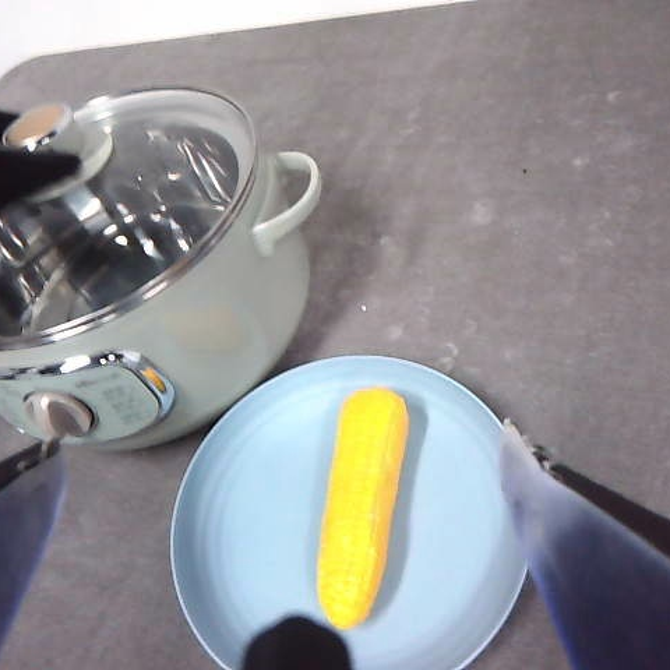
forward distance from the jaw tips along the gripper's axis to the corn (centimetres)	16
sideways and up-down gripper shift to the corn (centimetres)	right: 4; down: 13
